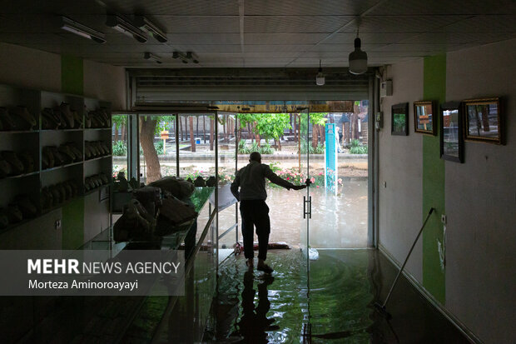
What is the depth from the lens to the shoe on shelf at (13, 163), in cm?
418.8
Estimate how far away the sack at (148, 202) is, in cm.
318.8
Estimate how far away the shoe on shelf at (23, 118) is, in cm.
437.1
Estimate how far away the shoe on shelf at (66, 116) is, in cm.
511.7
